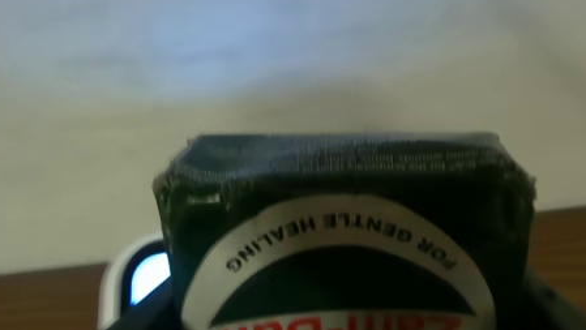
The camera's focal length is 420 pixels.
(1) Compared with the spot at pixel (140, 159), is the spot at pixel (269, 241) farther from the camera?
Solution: no
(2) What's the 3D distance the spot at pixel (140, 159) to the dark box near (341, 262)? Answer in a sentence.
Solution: Measured in 3D, the distance from the spot at pixel (140, 159) to the dark box near (341, 262) is 175 mm.
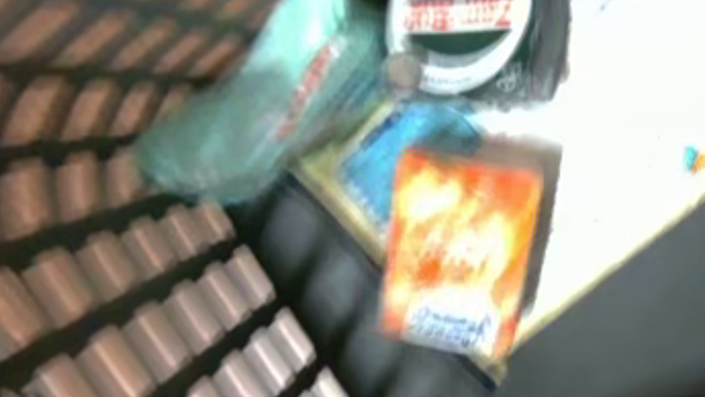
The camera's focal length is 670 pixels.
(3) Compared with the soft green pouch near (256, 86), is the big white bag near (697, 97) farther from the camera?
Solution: no
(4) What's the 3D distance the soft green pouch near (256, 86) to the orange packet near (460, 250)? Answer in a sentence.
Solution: Measured in 3D, the distance from the soft green pouch near (256, 86) to the orange packet near (460, 250) is 101 mm.
